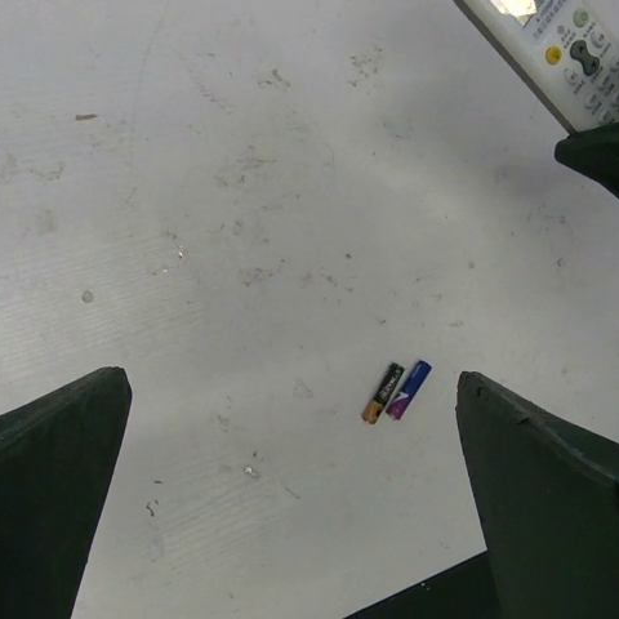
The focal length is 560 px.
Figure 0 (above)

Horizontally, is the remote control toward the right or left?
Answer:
right
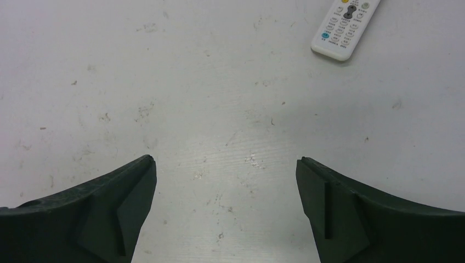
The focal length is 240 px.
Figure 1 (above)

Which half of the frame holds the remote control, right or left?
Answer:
right
